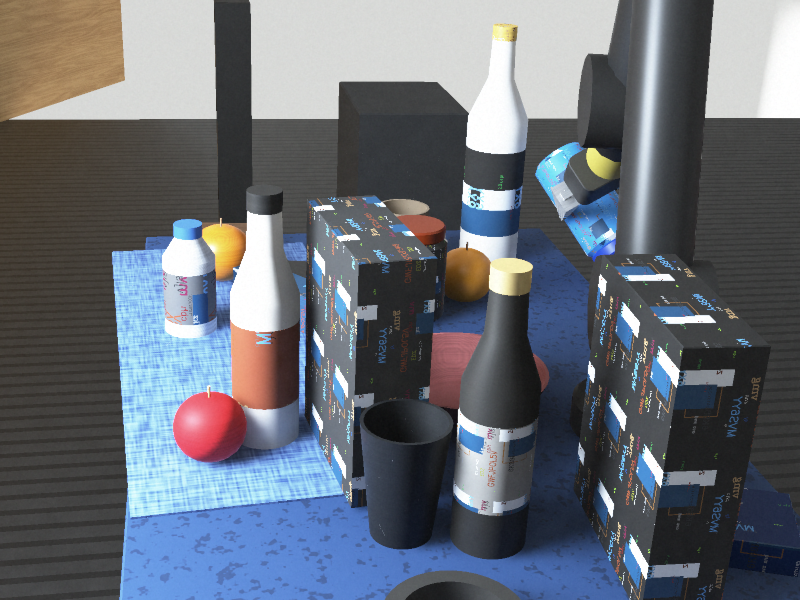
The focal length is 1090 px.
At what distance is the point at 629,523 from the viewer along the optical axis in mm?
801

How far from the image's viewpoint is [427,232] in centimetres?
119.4

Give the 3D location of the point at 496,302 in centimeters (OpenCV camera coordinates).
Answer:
(6.9, 0.2, 77.8)

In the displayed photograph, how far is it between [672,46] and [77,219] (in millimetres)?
3437

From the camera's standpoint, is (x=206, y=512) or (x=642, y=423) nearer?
(x=642, y=423)

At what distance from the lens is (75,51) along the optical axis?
5.79 meters

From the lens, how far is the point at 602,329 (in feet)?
2.80

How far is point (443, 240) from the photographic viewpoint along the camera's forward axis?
4.000 feet

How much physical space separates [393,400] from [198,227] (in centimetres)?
38.6

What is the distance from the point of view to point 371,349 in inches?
33.09

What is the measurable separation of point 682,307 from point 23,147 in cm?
461.2

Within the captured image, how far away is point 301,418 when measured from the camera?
3.367ft

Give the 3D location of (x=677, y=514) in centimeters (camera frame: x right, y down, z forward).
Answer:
(19.0, 14.7, 75.0)

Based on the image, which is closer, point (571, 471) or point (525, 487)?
point (525, 487)

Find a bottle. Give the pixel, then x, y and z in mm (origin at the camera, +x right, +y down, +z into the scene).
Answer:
(266,327), at (-113, 23, 926)

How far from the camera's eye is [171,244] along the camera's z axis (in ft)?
3.79

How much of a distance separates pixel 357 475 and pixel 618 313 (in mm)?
246

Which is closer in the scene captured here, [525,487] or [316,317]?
[525,487]
